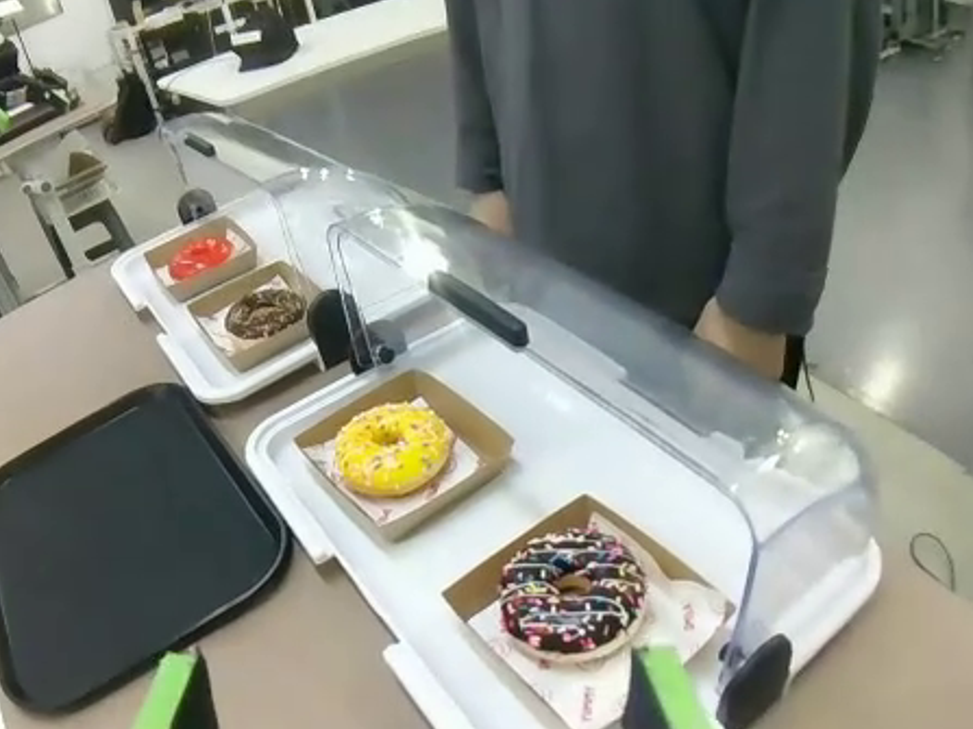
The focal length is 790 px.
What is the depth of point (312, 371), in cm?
77.1
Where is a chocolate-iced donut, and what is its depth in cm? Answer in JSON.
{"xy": [573, 592], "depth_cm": 45.9}
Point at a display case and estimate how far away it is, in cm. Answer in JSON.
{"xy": [743, 488], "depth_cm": 32.1}
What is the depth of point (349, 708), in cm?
48.1
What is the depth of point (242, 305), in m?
0.833
